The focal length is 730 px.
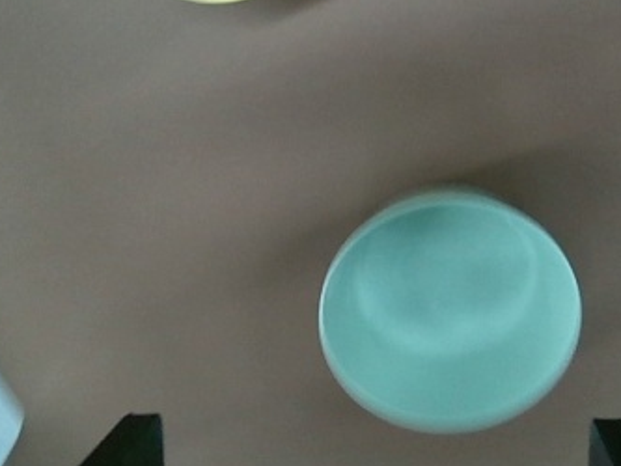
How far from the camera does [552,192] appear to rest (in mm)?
343

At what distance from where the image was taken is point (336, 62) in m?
0.33

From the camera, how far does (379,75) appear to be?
12.94 inches

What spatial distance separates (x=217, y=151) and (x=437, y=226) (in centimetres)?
11.1

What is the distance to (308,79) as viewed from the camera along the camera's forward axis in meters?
0.33

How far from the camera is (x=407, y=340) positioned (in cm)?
37.2

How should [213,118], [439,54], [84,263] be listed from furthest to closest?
[84,263] > [213,118] > [439,54]

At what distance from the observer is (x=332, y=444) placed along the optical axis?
42.6 cm

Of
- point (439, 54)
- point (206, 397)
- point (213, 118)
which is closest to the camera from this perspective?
point (439, 54)

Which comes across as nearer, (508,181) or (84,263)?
(508,181)

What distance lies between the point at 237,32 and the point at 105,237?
0.414ft

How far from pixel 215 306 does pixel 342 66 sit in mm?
145

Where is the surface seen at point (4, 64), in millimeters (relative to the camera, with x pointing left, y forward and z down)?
(138, 346, -78)

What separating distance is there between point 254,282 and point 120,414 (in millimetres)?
115

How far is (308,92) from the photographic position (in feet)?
1.10

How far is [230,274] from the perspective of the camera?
1.258 ft

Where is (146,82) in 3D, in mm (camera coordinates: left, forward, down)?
(75, 342, -70)

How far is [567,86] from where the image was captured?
1.052ft

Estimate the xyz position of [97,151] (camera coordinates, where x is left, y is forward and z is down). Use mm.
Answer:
(100, 361, -40)

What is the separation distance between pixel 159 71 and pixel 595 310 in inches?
9.80

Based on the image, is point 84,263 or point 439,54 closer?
point 439,54

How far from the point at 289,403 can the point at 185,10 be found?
0.22 metres

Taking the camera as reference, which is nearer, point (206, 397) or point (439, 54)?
point (439, 54)
